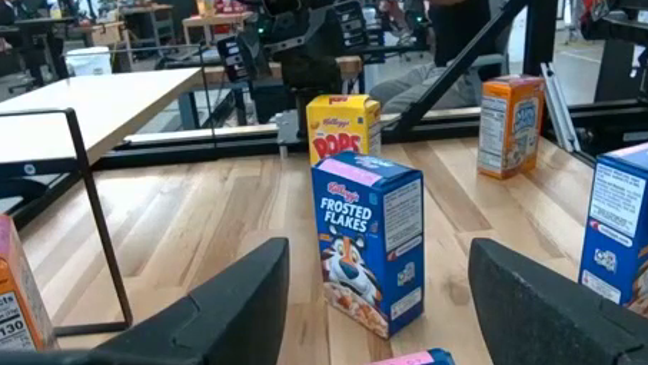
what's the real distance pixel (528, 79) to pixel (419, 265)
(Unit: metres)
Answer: I get 0.343 meters.
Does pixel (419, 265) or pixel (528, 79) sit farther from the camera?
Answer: Pixel (528, 79), it's more distant.
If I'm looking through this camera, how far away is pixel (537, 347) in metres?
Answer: It's about 0.075 meters away.
